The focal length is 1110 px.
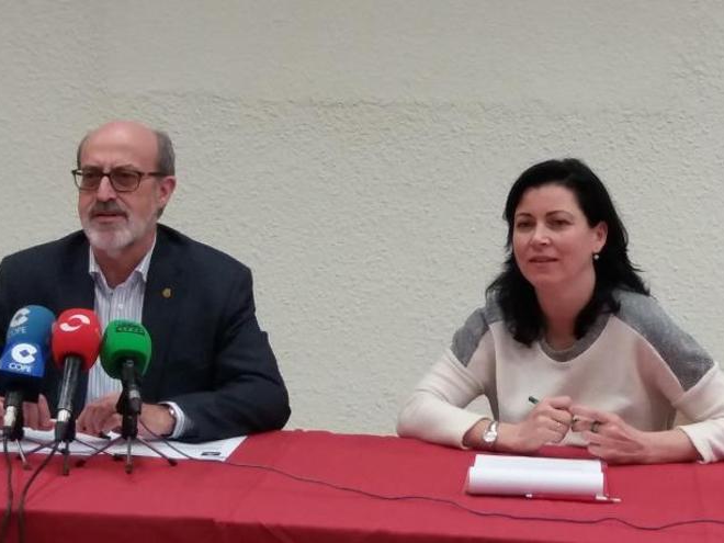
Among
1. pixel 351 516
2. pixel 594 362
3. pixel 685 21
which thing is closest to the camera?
pixel 351 516

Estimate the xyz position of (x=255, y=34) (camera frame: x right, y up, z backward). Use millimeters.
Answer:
(-381, 843, -3930)

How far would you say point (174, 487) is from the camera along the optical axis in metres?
2.00

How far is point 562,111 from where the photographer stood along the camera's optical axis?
3.81 m

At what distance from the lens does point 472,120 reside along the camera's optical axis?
3848mm

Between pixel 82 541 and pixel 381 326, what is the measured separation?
2177 millimetres

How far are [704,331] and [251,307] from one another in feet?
5.87

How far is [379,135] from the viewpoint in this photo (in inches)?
153

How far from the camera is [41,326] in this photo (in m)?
2.17

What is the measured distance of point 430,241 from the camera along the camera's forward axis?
389cm

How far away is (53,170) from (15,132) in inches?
7.7

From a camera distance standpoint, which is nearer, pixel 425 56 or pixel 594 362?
pixel 594 362

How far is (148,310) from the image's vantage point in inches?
106

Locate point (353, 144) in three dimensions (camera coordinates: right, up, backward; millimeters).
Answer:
(-29, 449, -3903)

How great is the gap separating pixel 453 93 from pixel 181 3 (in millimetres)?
1024

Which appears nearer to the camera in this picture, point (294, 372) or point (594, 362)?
point (594, 362)

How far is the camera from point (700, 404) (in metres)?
2.51

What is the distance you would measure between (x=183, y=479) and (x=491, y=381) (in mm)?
990

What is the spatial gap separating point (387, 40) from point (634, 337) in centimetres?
169

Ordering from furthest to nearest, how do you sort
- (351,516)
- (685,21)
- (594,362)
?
1. (685,21)
2. (594,362)
3. (351,516)

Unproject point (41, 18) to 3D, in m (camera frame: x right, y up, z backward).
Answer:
(-1.17, 0.93, -4.02)

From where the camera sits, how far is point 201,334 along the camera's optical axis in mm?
2710

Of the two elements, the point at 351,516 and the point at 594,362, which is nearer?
the point at 351,516
